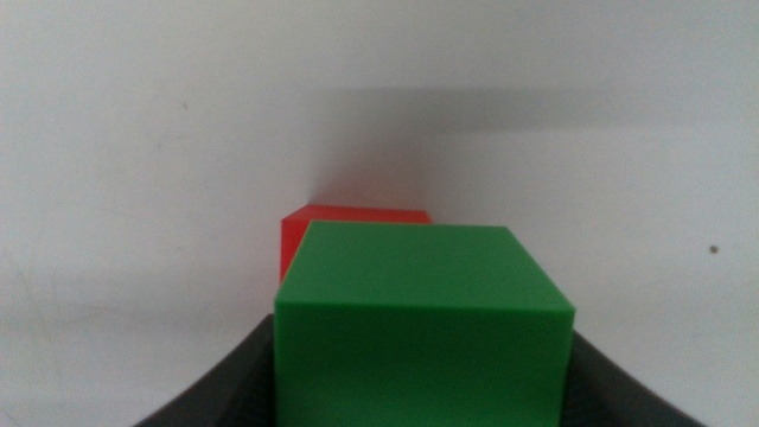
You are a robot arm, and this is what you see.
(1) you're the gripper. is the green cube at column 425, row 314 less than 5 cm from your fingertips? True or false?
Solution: True
